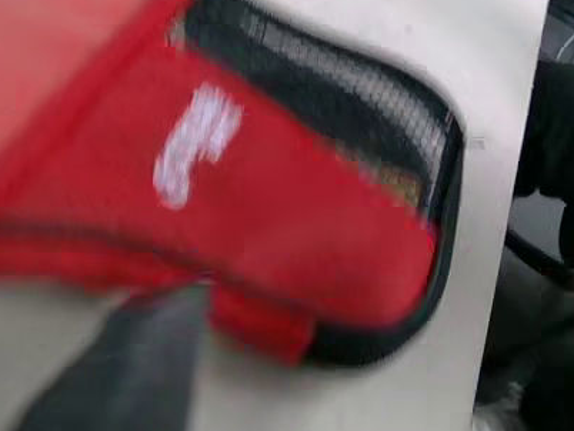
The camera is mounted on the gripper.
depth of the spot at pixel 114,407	65 millimetres
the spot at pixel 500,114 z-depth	242 millimetres
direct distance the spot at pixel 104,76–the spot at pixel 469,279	127 millimetres
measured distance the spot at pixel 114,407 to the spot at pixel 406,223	120 millimetres
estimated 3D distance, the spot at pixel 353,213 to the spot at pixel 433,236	28 millimetres
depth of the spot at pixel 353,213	165 millimetres
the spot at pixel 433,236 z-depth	172 millimetres
